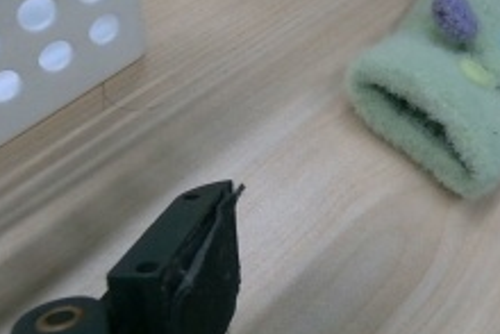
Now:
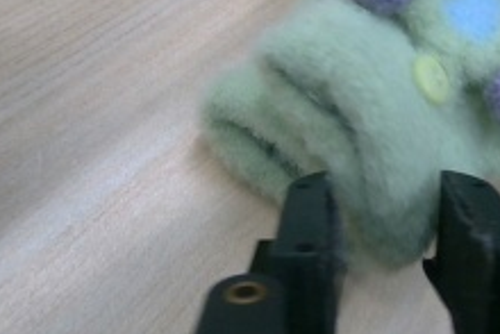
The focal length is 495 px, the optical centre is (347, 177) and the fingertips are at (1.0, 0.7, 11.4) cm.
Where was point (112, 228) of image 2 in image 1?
[283, 162]
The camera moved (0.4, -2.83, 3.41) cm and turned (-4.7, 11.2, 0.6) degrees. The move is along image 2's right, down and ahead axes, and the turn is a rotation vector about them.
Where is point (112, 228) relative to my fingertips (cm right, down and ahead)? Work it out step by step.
Same point in image 1: (283, 162)
Lens distortion: small
Corrected for the turn = (283, 162) rotated by (4.7, -11.2, -0.6) degrees = (180, 121)
Disparity in y = 121 - 228 = -107 px
Pixels from centre = 121 - 177 = -56 px
Depth = (focal length · move down - pixels from centre · move ahead) / disparity = (495 · (-2.83) - (-56) · 3.41) / (-107) = (-1400.85 - (-190.96)) / (-107) = -1209.89 / (-107) = 11.3 cm
Right of the camera = (x - centre x) · depth / focal length = (112 - 347) · 11.3 / 495 = -5.4 cm
Down from the camera = (y - centre y) · depth / focal length = (228 - 177) · 11.3 / 495 = 1.2 cm
From the fingertips = (right, down, depth) - fingertips = (-5.4, 1.2, 11.3) - (1.0, 0.7, 11.4) = (-6.4, 0.5, -0.1) cm
Is that point where the fingertips would close? no
